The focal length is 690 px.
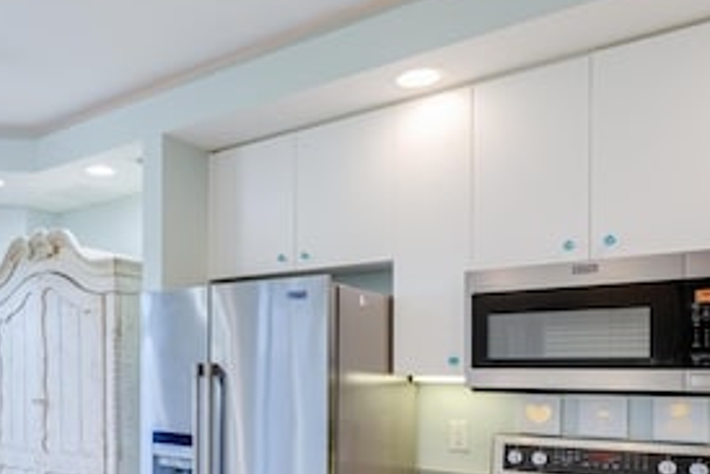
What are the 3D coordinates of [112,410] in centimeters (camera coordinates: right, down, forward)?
(-116, 83, 307)

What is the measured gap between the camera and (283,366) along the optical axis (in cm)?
236

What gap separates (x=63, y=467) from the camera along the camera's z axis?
3.14 metres

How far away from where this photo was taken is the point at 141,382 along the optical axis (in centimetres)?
291

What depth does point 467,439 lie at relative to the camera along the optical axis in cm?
273

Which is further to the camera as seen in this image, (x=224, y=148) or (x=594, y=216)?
(x=224, y=148)

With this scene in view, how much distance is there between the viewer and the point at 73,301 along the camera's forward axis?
3.23 m

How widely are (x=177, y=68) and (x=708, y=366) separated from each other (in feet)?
6.87

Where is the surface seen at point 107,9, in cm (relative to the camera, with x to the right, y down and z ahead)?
(-84, -75, 234)

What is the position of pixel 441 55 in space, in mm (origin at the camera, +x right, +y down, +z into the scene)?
(236, -551, 2456)

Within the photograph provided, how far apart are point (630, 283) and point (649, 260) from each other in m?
0.08

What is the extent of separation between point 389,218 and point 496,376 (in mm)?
698

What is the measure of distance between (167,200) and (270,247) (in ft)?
1.59

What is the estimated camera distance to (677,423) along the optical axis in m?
2.45

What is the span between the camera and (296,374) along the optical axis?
233 centimetres

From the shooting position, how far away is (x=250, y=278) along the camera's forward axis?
3015 millimetres

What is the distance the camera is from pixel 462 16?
2389 millimetres

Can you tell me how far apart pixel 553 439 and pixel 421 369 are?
506 millimetres

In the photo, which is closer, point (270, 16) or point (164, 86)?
point (270, 16)

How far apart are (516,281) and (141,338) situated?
5.24 feet

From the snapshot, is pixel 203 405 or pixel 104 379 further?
pixel 104 379
